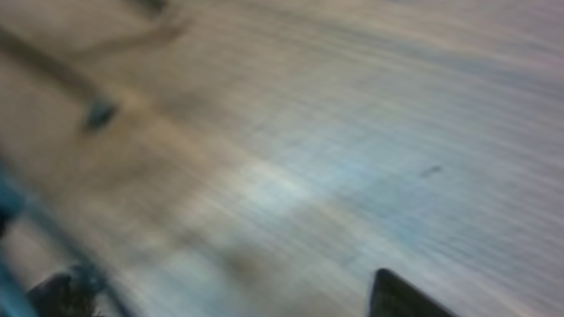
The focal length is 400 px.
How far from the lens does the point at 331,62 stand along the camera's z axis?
0.224 meters

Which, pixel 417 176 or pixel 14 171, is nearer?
pixel 417 176

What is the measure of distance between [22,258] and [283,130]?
0.166 meters

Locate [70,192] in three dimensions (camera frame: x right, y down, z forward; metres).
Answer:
(-0.124, 0.020, 0.223)

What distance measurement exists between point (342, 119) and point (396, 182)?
1.64 inches

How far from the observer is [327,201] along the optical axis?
0.689ft

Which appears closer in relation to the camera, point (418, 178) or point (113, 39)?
point (418, 178)

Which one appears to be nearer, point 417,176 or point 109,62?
point 417,176

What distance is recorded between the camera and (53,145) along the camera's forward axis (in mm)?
229

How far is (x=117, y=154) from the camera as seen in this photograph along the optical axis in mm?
225

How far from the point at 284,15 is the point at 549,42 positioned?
0.447ft

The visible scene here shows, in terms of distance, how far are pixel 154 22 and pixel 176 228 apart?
126 millimetres

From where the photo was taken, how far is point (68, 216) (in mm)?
221

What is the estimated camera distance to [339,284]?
0.664 feet

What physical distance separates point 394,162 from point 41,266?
202 millimetres

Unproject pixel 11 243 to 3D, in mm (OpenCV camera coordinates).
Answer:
(-158, 50, 221)

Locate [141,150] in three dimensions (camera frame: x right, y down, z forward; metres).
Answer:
(-0.081, -0.005, 0.224)

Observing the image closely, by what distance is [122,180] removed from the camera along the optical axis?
0.727 feet

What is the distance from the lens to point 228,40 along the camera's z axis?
232 mm

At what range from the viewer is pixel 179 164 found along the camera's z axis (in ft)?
0.723

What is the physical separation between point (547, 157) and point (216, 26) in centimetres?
18.4
